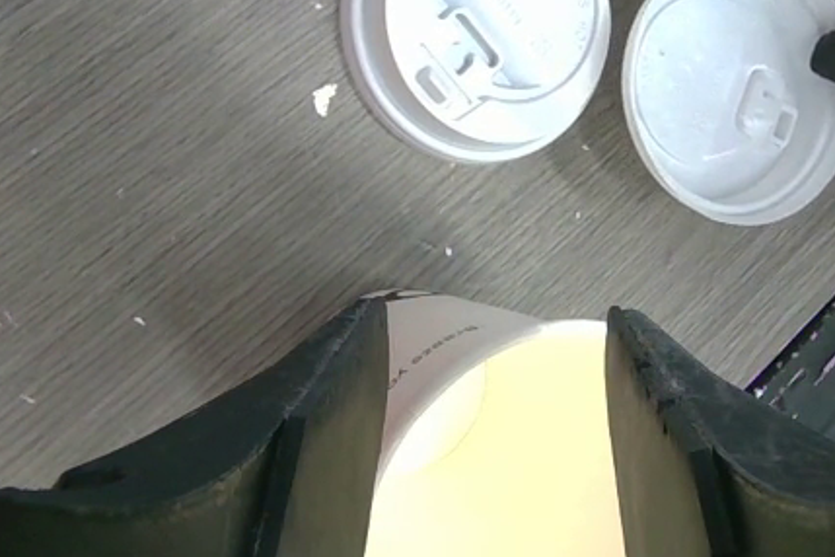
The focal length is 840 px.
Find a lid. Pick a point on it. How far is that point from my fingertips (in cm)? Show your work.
Where the fingertips would meet: at (493, 321), depth ≈ 14.9 cm
Lid: at (475, 4), depth ≈ 25.3 cm
Ahead = object depth - fingertip depth = 25.3 - 14.9 = 10.4 cm
Right of the fingertips ≈ -0.7 cm
Down from the fingertips ≈ -8.2 cm
Total distance = sqrt(ahead^2 + right^2 + down^2) = sqrt(10.4^2 + (-0.7)^2 + (-8.2)^2) = 13.3 cm
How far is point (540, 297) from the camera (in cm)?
29.3
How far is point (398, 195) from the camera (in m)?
0.267
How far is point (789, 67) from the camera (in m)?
0.295
